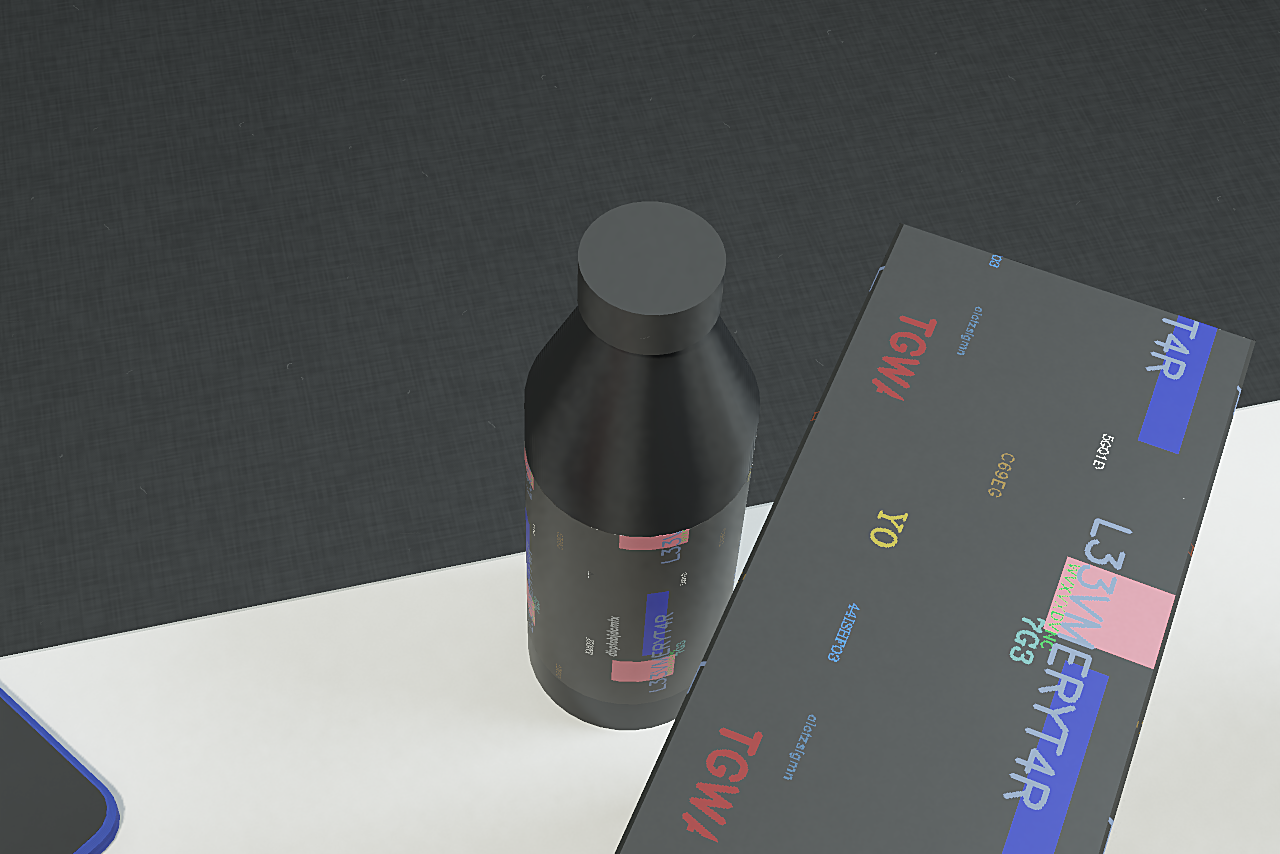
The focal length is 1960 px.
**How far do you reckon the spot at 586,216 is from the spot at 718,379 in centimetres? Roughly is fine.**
Approx. 107 cm.

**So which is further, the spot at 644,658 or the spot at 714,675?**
The spot at 644,658.

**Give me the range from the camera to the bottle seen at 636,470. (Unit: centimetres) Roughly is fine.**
Approx. 42 cm.

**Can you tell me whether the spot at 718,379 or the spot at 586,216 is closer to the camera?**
The spot at 718,379.

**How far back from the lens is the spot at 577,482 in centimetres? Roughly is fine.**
Approx. 42 cm.

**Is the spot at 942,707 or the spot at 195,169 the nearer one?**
The spot at 942,707.

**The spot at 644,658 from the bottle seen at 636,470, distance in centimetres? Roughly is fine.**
Approx. 8 cm.

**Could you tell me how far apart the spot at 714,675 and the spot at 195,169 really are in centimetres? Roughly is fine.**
Approx. 127 cm.

